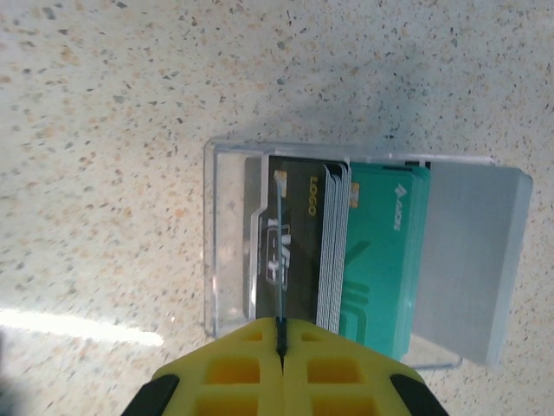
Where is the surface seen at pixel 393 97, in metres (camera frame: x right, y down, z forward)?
(0.067, -0.066, 0.196)

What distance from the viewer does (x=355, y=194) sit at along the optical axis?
0.15m

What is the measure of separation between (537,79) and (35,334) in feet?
1.10

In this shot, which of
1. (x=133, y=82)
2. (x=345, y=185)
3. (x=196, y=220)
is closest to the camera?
(x=345, y=185)

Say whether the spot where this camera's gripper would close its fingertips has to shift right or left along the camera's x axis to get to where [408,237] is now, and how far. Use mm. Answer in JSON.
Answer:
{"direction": "right", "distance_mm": 52}

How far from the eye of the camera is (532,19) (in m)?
0.22

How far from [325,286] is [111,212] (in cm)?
10.5

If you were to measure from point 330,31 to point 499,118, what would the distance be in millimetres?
134

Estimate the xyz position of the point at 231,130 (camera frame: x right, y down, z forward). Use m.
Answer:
(-0.023, -0.041, 0.170)

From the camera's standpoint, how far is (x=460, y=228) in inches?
5.63

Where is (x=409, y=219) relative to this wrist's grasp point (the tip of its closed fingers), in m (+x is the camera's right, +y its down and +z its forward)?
(0.052, -0.031, 0.045)

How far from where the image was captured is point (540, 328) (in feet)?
0.94

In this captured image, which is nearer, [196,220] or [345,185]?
[345,185]

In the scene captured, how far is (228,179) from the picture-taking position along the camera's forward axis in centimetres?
17.3

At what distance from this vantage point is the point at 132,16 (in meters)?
0.15

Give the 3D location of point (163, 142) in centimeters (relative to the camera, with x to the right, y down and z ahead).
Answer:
(-5.5, -3.3, 16.1)

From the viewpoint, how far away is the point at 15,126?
0.14 metres

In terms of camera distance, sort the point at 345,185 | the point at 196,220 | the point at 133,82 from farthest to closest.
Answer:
the point at 196,220, the point at 133,82, the point at 345,185

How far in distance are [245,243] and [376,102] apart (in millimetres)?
109

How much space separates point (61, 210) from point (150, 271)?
0.05 meters

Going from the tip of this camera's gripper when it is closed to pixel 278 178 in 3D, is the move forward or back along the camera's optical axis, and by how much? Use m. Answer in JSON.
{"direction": "forward", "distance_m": 0.050}

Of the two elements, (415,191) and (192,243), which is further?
(192,243)

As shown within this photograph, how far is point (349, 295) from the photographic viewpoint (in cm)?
15.4

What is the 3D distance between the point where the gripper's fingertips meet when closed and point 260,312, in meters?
0.08

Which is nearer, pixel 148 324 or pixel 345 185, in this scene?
pixel 345 185

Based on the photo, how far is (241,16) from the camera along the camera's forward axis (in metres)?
0.16

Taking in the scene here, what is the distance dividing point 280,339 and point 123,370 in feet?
0.46
